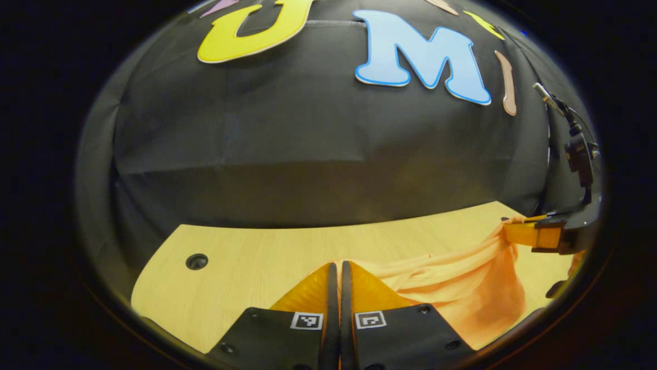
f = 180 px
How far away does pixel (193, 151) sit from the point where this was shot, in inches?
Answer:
12.6 in
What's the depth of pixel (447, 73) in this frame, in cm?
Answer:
25.7 cm
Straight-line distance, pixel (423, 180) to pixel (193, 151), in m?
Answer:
0.553 m
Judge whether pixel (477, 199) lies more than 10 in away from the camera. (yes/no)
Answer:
yes
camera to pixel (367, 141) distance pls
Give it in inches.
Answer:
13.5 in
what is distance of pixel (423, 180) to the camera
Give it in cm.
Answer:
38.1 cm
